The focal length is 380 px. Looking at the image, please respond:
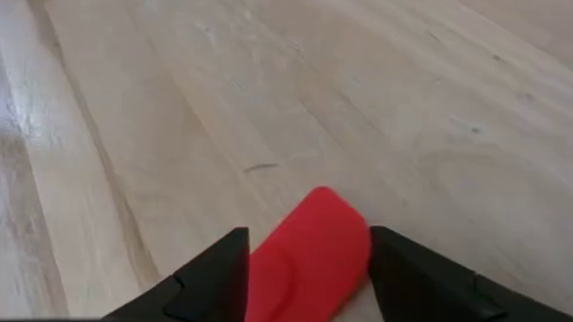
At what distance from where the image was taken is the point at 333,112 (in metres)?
0.116

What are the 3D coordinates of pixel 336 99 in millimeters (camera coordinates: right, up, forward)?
(15, 18, 117)

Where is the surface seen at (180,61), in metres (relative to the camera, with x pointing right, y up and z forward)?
(-0.042, 0.039, 0.152)

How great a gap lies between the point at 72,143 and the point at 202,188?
0.259 ft

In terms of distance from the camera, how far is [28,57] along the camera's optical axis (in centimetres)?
20.6

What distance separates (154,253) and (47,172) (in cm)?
7.8

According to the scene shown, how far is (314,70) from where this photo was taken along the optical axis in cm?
12.4

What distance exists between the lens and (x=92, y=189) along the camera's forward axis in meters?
0.152

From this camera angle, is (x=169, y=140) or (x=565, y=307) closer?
(x=565, y=307)

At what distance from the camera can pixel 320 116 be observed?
0.387 ft

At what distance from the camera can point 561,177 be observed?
0.286 feet

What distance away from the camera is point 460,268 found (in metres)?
0.078

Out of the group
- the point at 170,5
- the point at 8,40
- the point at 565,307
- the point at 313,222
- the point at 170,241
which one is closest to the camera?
the point at 565,307

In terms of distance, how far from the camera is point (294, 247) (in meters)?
0.105

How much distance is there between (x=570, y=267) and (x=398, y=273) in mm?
35

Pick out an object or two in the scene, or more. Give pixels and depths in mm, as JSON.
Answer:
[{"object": "red spatula", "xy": [305, 262], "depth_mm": 102}]

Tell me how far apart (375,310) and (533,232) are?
4.0cm

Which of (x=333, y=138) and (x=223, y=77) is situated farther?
(x=223, y=77)
